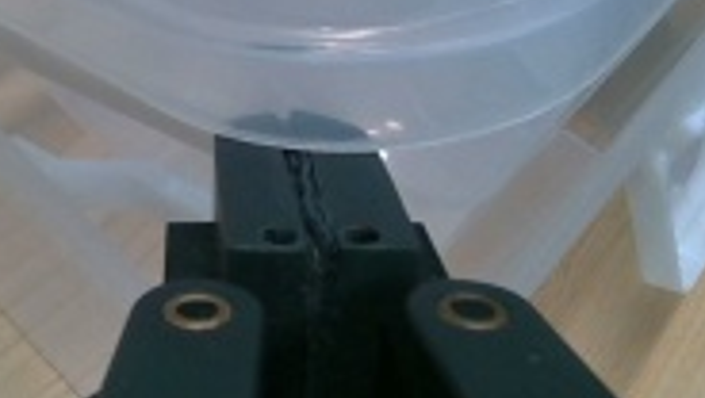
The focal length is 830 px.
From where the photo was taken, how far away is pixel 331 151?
0.337 feet

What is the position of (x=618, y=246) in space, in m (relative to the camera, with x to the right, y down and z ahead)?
(0.090, 0.016, 0.314)

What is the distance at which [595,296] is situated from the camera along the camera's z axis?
11.76 inches

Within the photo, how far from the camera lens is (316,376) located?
8.5cm

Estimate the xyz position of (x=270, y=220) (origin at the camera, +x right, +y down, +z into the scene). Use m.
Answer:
(-0.009, 0.002, 0.087)

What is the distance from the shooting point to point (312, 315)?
0.085 meters

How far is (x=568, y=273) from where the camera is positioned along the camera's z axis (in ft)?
0.986

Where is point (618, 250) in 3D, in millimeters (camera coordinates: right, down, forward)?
(90, 17, 312)

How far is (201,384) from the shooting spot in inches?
2.55

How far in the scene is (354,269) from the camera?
0.083 meters

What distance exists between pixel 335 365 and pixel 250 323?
15 mm

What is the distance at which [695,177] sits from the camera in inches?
10.28

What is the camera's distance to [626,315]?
0.298 metres
